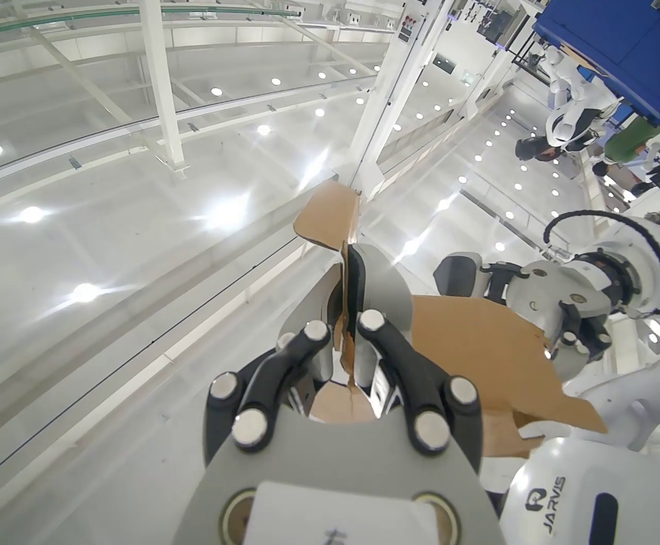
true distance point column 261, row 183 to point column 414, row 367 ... 4.23 m
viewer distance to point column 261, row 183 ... 3.91 m
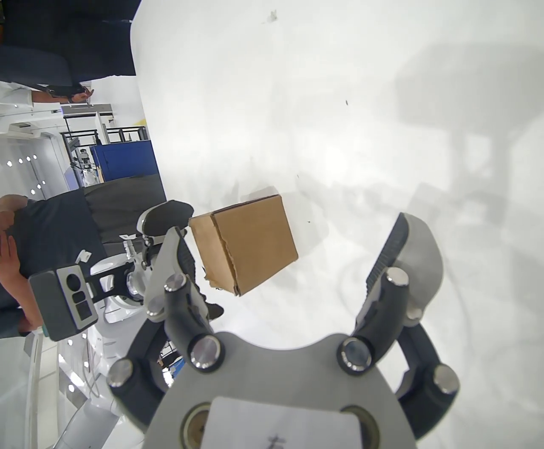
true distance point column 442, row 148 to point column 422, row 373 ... 0.11 m
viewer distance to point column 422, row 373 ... 0.06 m
